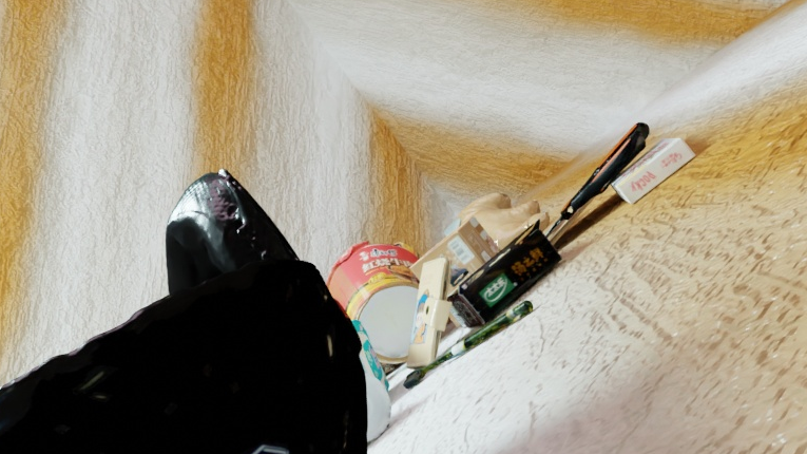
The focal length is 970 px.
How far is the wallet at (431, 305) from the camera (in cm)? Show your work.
Opposite edges: (440, 256), (424, 366)
Actual size: about 11.5 cm
Size in pixels = sqrt((440 - 424)^2 + (366 - 256)^2) = 111 px
Distance from the camera = focal length * actual size / size in pixels = 970 * 11.5 / 111 = 100.5 cm
